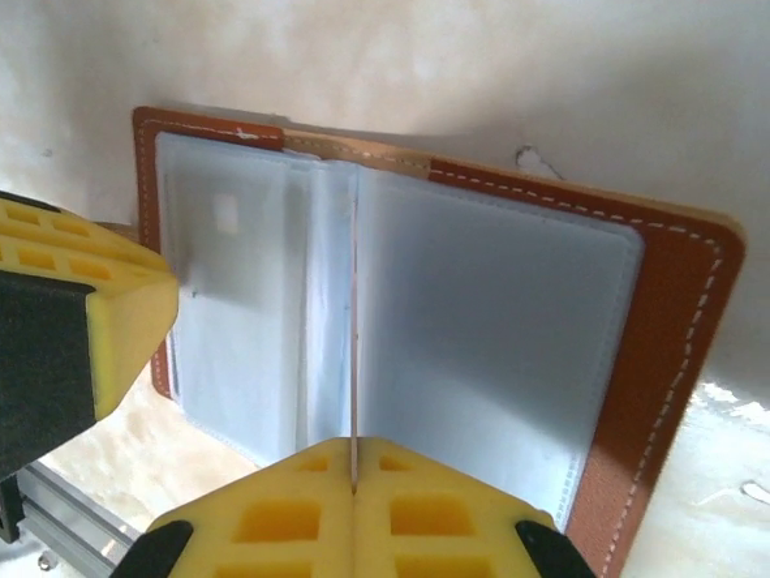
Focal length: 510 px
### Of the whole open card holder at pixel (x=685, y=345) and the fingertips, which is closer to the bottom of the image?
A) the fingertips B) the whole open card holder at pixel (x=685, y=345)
A

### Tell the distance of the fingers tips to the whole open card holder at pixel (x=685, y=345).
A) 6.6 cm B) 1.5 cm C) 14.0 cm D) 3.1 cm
A

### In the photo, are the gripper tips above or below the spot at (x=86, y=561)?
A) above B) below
A

